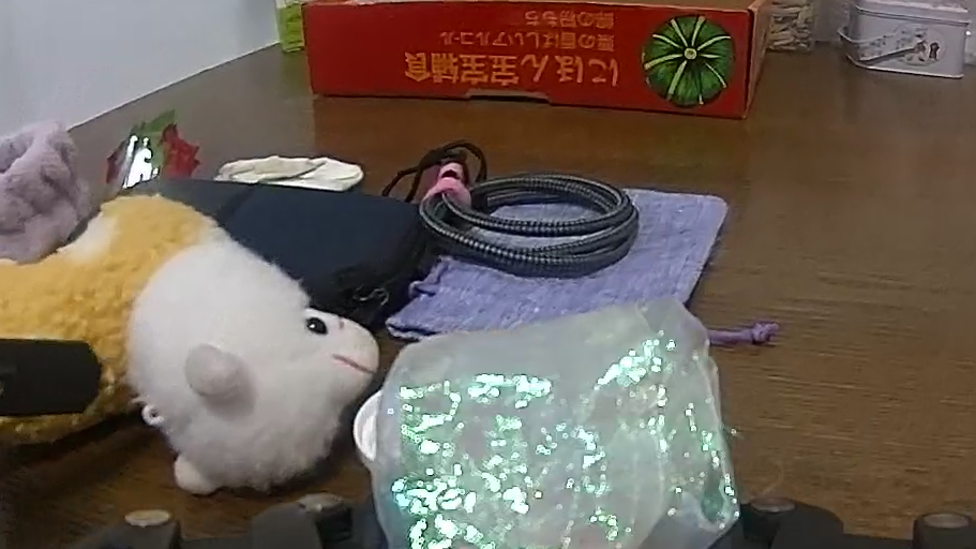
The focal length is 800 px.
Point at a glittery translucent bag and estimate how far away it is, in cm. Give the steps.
Location: (554, 477)
Endpoints: (378, 516), (728, 458)
Size in the image = sqrt((728 - 378)^2 + (516 - 458)^2) = 355 px
Actual size ≈ 4.8 cm
Distance from the camera = focal length * actual size / size in the image = 800 * 4.8 / 355 = 10.8 cm
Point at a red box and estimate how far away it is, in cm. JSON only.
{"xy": [655, 41], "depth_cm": 48.8}
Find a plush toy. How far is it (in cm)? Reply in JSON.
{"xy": [251, 380], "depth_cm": 18.1}
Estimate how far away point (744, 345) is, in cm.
26.0
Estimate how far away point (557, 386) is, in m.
0.110
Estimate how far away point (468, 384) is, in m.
0.110
